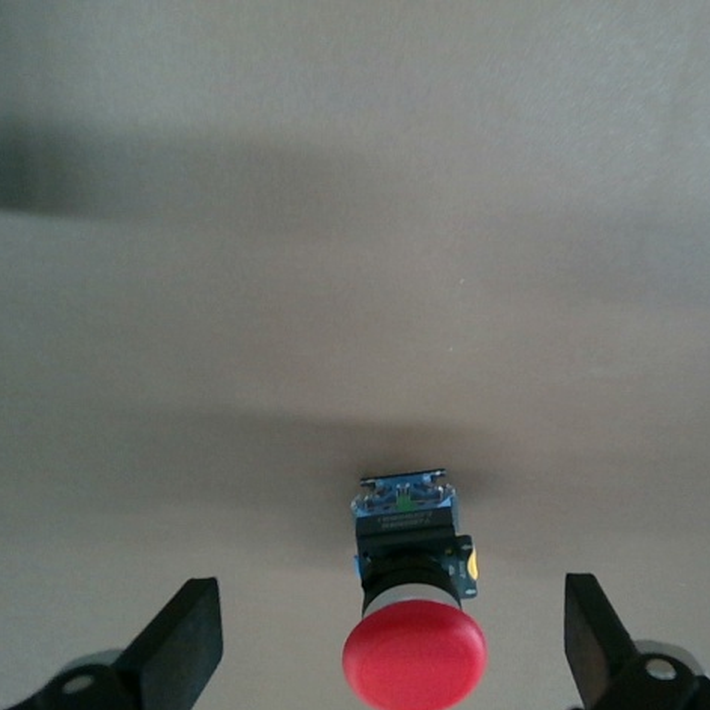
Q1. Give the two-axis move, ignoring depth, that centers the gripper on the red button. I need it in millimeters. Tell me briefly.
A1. 6 mm to the right and 13 mm down to line up with the red button.

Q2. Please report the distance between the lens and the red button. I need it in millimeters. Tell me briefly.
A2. That's 153 mm.

